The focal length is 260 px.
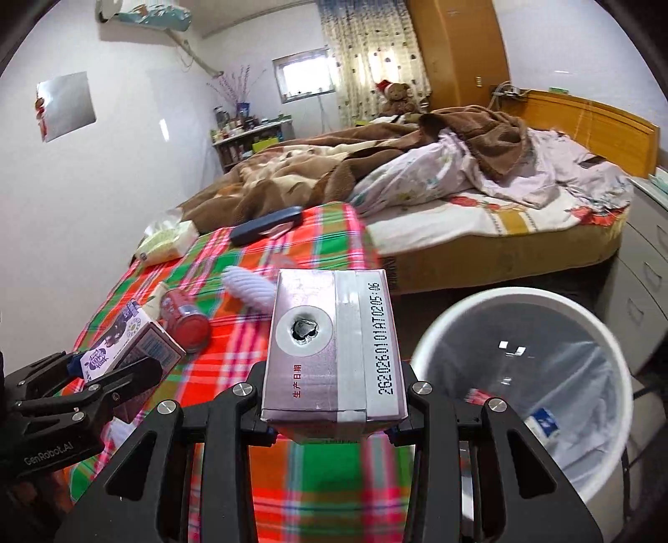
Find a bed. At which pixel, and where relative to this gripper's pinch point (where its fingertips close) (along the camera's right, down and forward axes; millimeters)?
(480,213), offset (409, -206, 456)

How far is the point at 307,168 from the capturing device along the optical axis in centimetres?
84.5

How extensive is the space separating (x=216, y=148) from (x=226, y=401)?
8.710 feet

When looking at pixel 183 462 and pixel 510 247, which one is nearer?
pixel 183 462

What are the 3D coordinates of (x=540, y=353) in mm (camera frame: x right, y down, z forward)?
(249, 88, 213)

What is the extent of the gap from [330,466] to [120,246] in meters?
1.53

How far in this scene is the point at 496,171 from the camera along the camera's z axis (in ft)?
2.23

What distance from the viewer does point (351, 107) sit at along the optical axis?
7.030ft

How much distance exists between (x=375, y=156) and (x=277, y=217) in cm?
39.5

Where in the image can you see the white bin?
(434,334)

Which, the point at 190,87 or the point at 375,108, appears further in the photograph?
the point at 375,108

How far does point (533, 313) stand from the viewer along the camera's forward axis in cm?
21.6

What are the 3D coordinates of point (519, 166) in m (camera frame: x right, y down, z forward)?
(0.700, -0.403, 0.676)

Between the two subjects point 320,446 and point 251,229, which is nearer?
point 320,446

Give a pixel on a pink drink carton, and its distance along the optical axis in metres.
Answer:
[334, 347], 0.076 metres

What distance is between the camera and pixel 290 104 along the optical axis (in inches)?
87.48

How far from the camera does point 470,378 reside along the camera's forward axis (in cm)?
25.7

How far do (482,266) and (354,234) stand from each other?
1.336 feet

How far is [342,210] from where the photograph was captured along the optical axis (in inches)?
18.93

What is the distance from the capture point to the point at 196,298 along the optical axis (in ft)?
1.17
